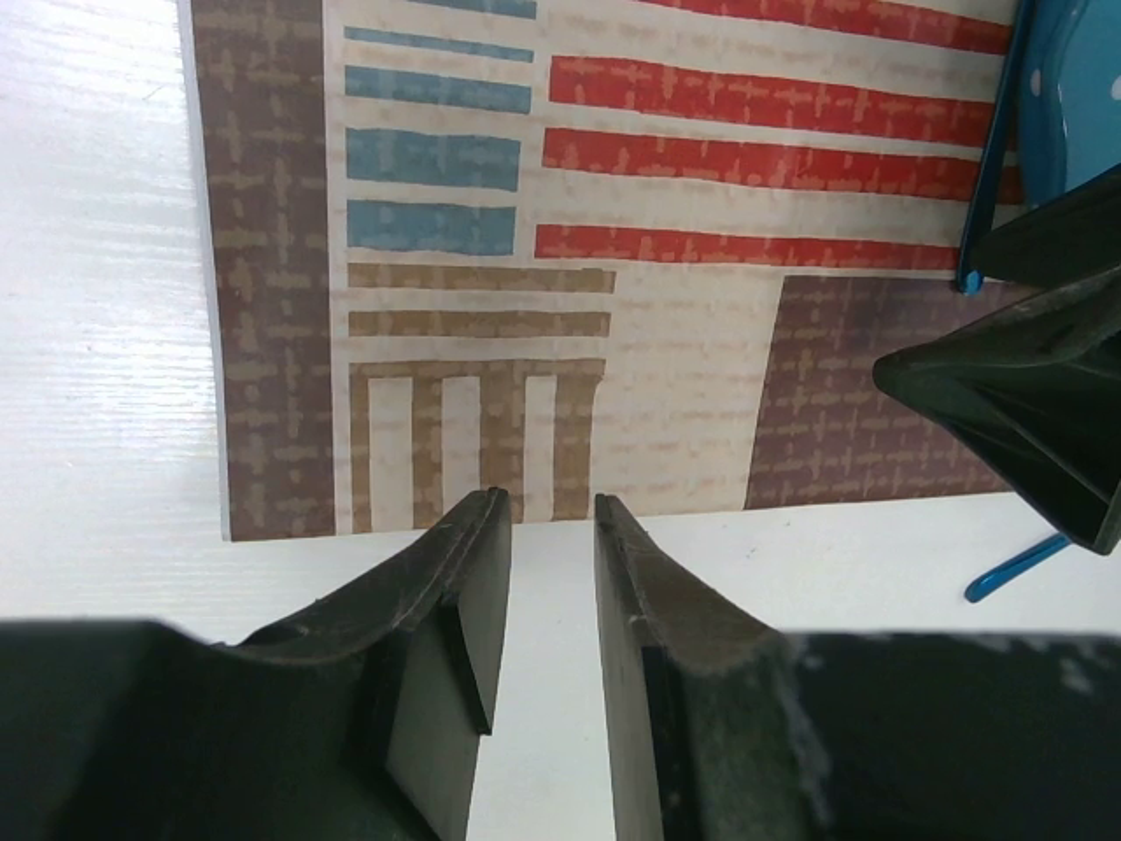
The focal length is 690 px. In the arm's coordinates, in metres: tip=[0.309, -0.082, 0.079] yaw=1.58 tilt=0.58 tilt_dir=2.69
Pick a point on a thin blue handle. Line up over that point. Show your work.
Thin blue handle: at (999, 577)
Spot straight below the gripper: (493, 398)
Gap right in the image: about 0.230 m
Gap up in the image: about -0.108 m
Image right, in the arm's axes = (cos(yaw), sin(yaw)) = (cos(1.58), sin(1.58)) = (-0.009, 1.000)
Image up, in the arm's axes = (-sin(yaw), cos(yaw)) = (-1.000, -0.009)
Move = gap right * image right + gap up * image up = 0.230 * (-0.009, 1.000) + (-0.108) * (-1.000, -0.009) = (0.106, 0.231) m
Target = tip + move = (0.309, -0.082) + (0.106, 0.231) = (0.415, 0.149) m
Length of the move = sqrt(0.106^2 + 0.231^2) = 0.254 m
Lined up already (within 0.02 m)? 0.254 >= 0.02, so no
